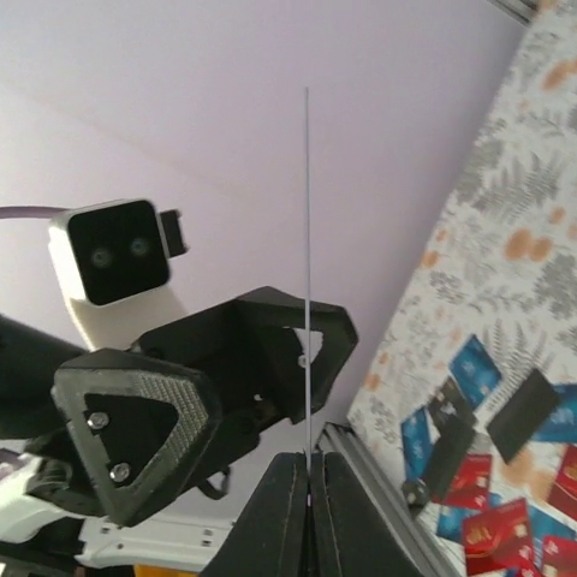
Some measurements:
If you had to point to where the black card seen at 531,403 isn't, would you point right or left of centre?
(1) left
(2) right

(1) left

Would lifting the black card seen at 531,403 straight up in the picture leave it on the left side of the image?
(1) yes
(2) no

(2) no

